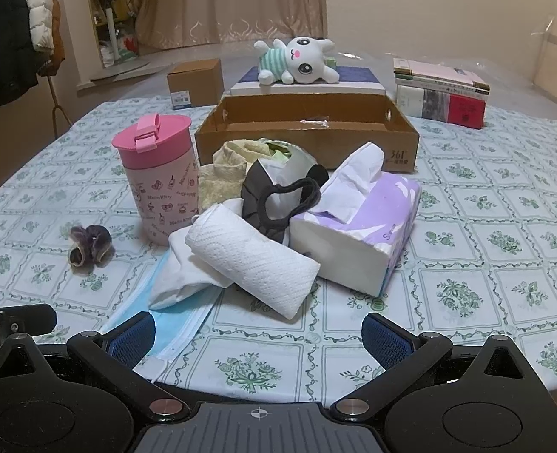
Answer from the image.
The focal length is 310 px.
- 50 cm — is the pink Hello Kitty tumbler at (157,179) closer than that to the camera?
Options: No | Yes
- Yes
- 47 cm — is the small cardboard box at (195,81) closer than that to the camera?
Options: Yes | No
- No
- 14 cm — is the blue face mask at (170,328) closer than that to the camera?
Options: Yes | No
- No
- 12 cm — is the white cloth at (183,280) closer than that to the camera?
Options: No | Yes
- No
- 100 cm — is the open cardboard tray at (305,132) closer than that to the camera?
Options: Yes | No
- Yes
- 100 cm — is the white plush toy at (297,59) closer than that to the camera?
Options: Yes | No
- Yes
